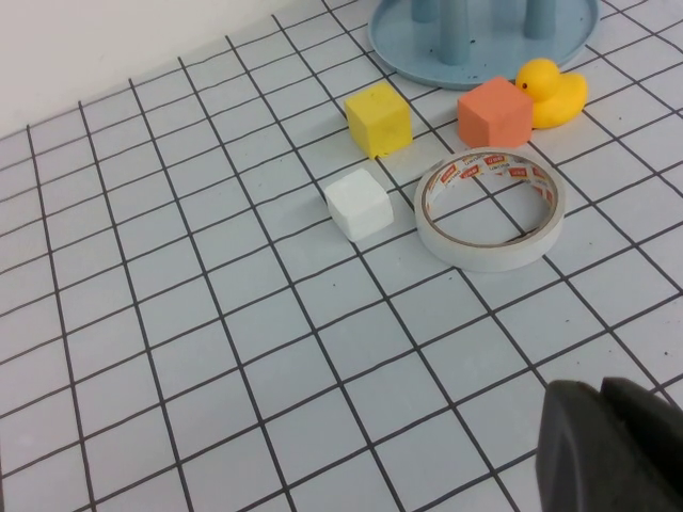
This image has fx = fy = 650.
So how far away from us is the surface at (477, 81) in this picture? I'd estimate 19.8 in.
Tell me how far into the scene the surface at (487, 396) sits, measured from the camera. The depth is 13.6 in.
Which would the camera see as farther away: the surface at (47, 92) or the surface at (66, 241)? The surface at (47, 92), I'd say.
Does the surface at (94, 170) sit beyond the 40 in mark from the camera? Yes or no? no
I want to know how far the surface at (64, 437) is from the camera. I'd estimate 14.6 in.
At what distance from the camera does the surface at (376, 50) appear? I'd estimate 21.4 in.
